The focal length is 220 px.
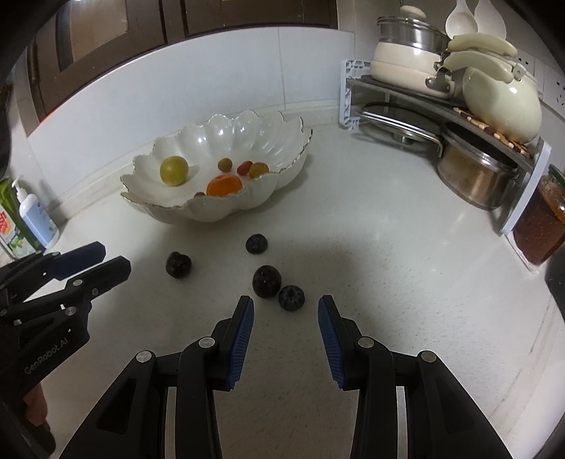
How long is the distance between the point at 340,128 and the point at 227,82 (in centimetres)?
27.3

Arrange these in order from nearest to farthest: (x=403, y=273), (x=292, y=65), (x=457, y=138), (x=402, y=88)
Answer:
(x=403, y=273) → (x=457, y=138) → (x=402, y=88) → (x=292, y=65)

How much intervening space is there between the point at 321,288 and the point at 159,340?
0.538ft

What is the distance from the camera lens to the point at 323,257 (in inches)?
8.62

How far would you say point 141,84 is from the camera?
0.833 feet

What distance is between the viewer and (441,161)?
29.2 cm

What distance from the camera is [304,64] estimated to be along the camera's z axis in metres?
0.347

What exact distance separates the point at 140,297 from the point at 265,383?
6.36 inches

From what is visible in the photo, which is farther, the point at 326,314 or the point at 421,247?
the point at 421,247

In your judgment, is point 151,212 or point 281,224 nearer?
point 151,212

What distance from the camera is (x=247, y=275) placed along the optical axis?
0.689ft

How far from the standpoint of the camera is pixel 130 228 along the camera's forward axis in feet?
0.896

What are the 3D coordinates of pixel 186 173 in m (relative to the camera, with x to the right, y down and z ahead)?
(-0.158, -0.111, 0.309)

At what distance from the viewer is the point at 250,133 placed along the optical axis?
1.178 feet

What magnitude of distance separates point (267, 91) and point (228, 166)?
21.0 centimetres

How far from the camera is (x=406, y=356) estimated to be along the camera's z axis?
0.069 metres

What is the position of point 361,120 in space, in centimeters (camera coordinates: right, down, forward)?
(17.7, -28.5, 43.2)

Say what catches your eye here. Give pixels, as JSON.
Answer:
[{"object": "pump bottle", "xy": [37, 219]}]
